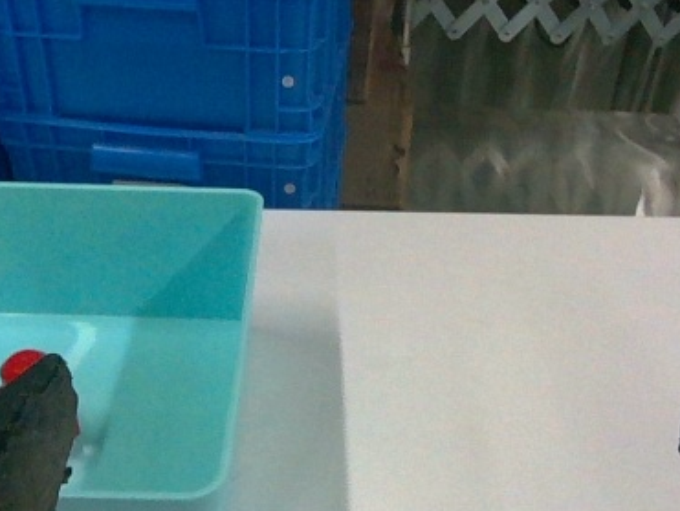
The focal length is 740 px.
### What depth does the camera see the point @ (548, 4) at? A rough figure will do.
1523 mm

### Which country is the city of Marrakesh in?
Morocco

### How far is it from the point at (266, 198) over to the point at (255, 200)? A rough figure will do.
245 mm

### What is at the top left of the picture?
Stacked blue plastic crates

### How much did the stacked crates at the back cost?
I can't tell what the crates cost from a photo.

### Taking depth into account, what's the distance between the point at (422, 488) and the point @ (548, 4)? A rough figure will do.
1349 mm

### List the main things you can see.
Blue crates, a turquoise bin, a red object, a white table, a metal lattice and clear plastic sheeting

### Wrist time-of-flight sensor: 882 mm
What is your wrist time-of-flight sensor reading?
My wrist time-of-flight sensor reads 882 mm.

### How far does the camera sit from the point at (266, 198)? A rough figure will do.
698 mm

